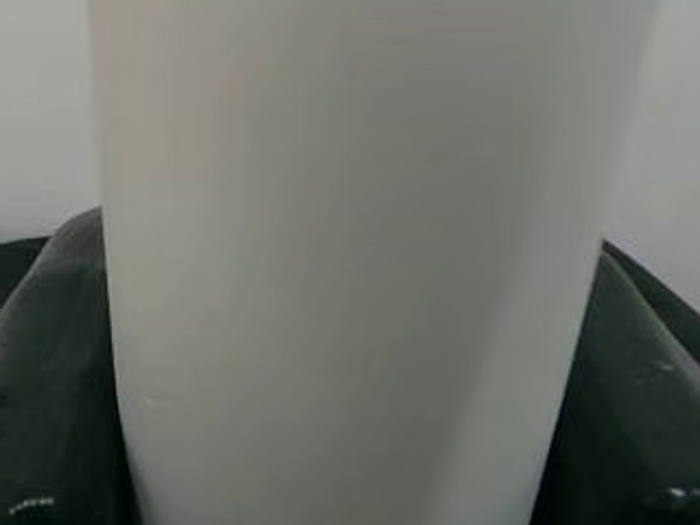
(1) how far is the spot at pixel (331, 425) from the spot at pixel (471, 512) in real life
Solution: 1.3 cm
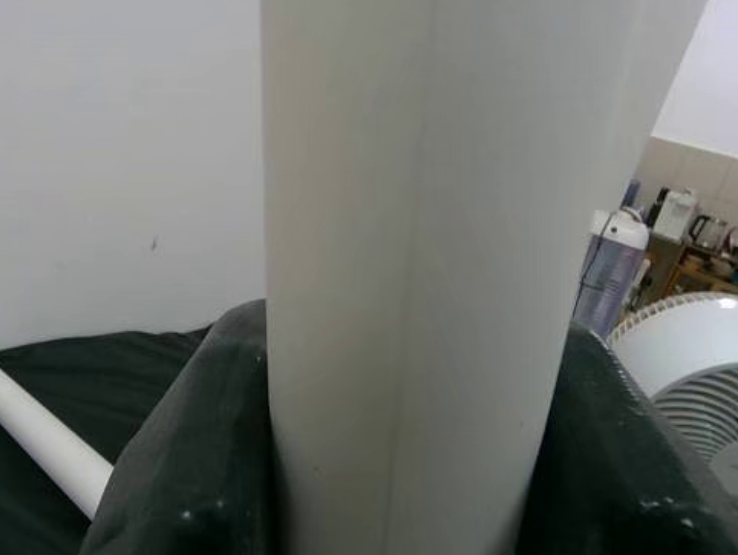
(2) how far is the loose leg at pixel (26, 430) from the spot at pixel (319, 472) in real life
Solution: 46.8 cm
